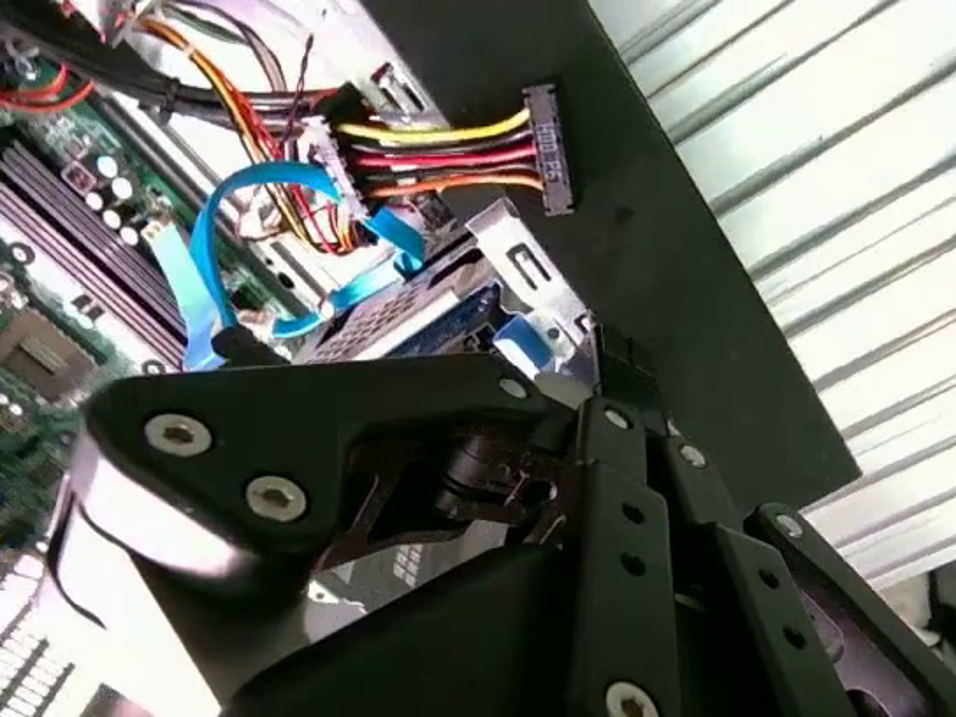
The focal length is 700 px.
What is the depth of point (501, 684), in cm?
7.0
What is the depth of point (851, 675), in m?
0.107
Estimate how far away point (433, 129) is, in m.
0.150
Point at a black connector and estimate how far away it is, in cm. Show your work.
Position in the image: (540, 97)
Edge pixels: (538, 85), (561, 213)
Apparent size = sqrt((561 - 538)**2 + (213 - 85)**2) = 130 px
Actual size ~ 2.4 cm
Distance = focal length * actual size / apparent size = 700 * 2.4 / 130 = 12.9 cm
